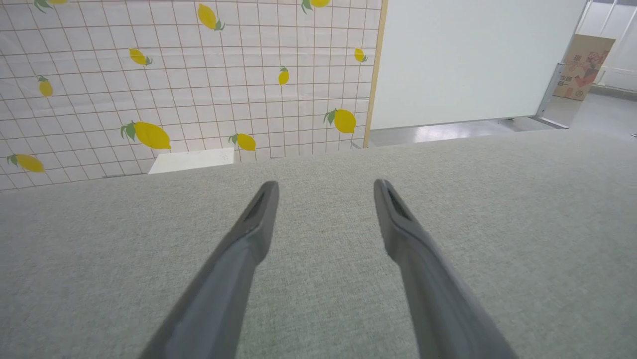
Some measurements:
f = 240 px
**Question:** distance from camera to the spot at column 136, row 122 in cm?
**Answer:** around 66.8 cm

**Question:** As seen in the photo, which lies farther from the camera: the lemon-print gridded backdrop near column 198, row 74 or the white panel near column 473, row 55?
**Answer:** the white panel

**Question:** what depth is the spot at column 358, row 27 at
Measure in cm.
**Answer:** around 69.1 cm

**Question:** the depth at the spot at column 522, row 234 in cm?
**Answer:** around 19.3 cm

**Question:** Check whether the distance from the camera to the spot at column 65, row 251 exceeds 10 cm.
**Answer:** yes

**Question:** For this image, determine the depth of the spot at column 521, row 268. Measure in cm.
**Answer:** around 16.5 cm

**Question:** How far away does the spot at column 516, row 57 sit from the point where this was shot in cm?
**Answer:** around 109.9 cm

